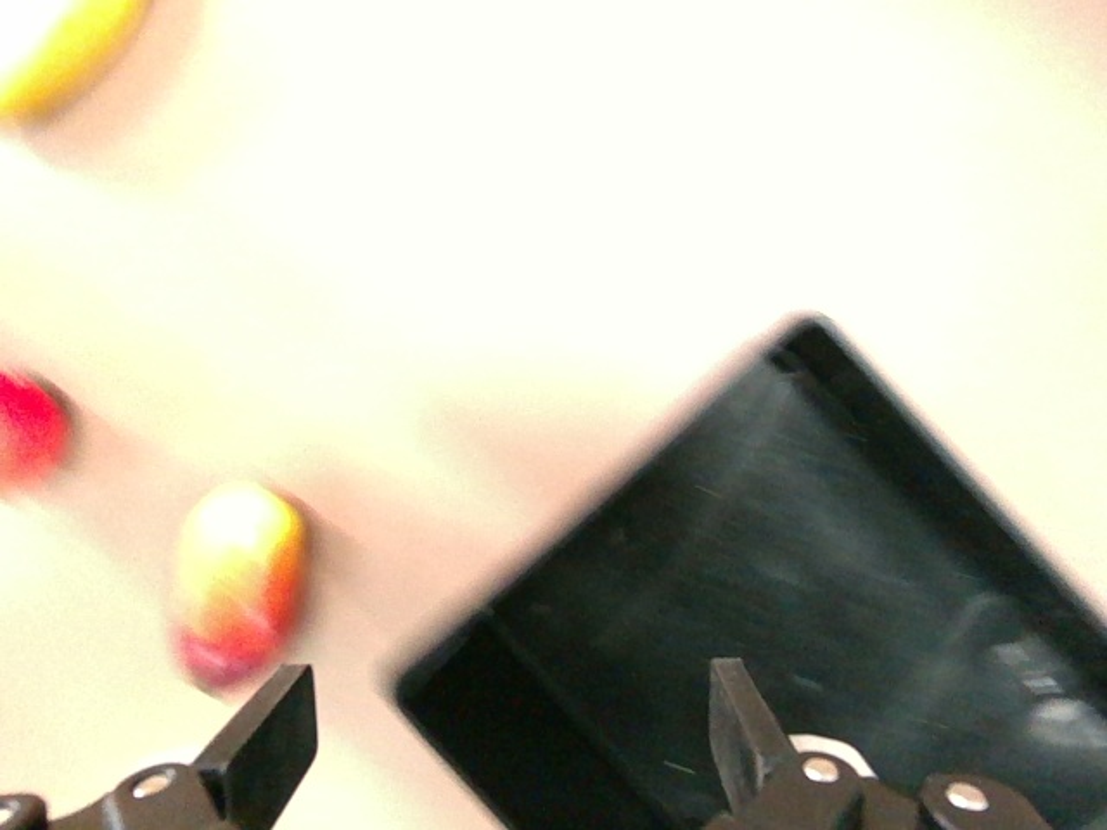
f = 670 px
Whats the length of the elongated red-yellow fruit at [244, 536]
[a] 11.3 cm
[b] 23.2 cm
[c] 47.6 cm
[a]
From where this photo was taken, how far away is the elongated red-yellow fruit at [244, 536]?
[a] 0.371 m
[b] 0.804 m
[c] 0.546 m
[a]
